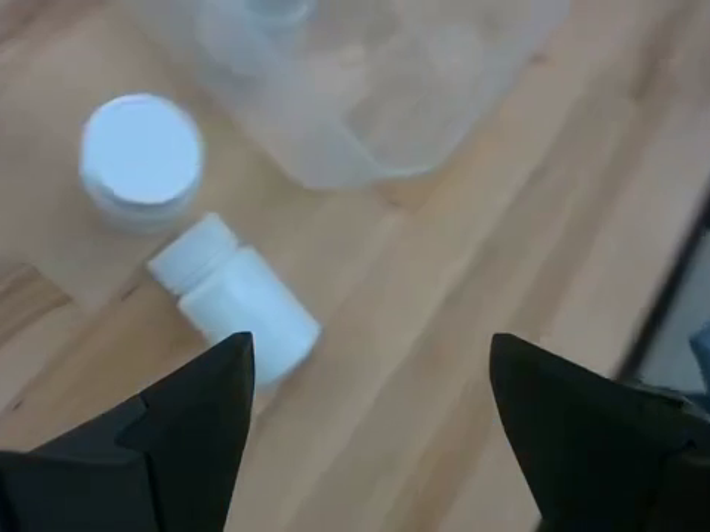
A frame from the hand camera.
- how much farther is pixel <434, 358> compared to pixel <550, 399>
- approx. 7.7 inches
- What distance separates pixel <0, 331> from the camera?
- approx. 7.2 inches
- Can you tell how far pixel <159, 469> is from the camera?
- approx. 2.3 inches
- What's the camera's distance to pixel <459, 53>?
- approx. 11.4 inches
